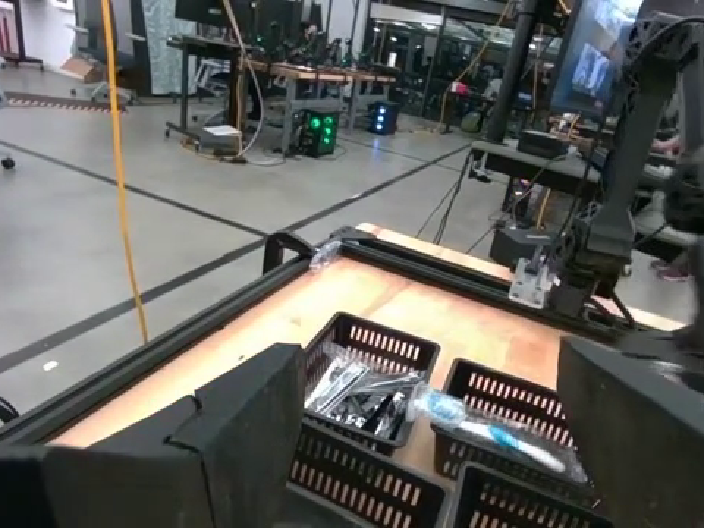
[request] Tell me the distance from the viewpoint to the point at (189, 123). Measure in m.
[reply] approx. 4.749 meters
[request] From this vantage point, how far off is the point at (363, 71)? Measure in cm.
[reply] approx. 544.6 centimeters
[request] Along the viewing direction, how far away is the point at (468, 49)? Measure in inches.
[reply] approx. 220.8 inches
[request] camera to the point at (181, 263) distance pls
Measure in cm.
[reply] approx. 246.9 centimeters
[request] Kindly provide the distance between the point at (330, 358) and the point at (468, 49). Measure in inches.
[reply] approx. 234.9 inches
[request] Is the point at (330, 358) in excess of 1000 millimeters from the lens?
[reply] no
